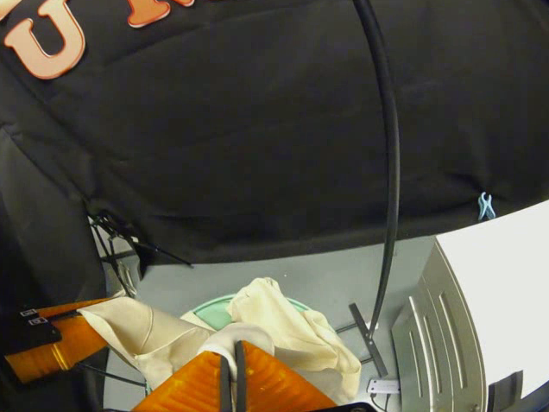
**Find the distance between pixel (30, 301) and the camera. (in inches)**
Around 31.0 in.

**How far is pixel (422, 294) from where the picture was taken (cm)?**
Its depth is about 57.4 cm.

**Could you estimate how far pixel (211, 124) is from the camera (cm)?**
Its depth is about 82.6 cm.

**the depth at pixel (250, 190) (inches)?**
Close to 40.9 in.

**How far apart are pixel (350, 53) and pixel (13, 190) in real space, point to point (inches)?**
I get 52.0 in.

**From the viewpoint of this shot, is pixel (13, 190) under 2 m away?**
yes

